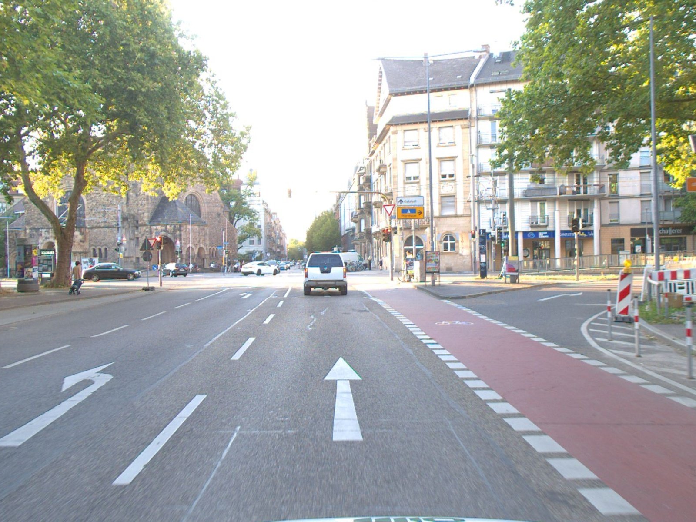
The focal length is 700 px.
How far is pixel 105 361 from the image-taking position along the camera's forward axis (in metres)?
10.5

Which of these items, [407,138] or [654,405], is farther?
[407,138]

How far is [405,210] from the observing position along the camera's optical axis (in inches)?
1495

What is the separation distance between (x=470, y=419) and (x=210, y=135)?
3929 centimetres

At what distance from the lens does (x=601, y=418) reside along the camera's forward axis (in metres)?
6.60

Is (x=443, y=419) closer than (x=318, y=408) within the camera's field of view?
Yes

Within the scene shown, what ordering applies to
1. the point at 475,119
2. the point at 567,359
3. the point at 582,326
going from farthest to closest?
1. the point at 475,119
2. the point at 582,326
3. the point at 567,359

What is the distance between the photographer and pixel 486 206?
61817 mm

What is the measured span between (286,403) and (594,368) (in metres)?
4.49

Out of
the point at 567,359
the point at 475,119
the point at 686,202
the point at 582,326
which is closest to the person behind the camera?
the point at 567,359

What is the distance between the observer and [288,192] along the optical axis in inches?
1823

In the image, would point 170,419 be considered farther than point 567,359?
No

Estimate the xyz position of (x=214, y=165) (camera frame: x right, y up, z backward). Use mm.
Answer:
(-8637, 5909, -45818)

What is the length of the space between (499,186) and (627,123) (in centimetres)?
4627

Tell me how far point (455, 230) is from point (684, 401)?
67.2 m

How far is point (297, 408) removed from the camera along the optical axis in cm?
722

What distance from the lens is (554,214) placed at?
2786 inches

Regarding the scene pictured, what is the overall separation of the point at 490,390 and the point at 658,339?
6.15 metres

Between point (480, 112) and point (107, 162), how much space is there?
131 feet

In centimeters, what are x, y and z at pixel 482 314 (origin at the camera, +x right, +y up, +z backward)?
(347, -131, -1799)

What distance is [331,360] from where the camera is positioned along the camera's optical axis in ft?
33.4

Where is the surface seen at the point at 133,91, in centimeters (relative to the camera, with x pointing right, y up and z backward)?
(-905, 683, -2992)

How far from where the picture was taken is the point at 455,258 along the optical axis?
7396cm
